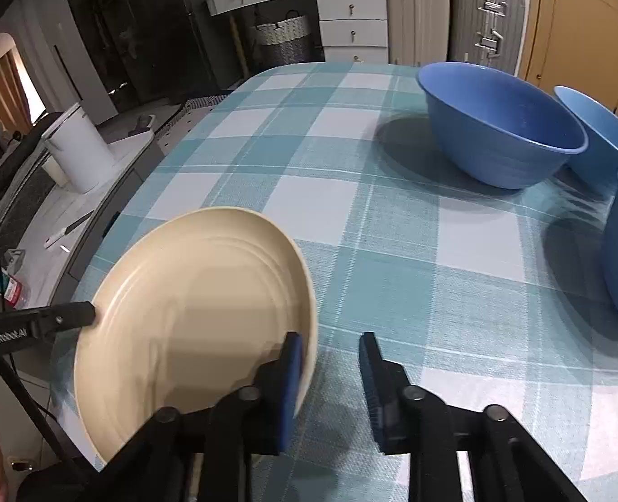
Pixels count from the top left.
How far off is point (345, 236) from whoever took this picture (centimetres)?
Roughly 21cm
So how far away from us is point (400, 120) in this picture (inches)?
Roughly 12in
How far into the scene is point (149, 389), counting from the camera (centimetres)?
Roughly 15cm
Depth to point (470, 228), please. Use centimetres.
Roughly 20cm
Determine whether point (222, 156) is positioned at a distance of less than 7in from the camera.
No
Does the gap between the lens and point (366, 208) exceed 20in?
No
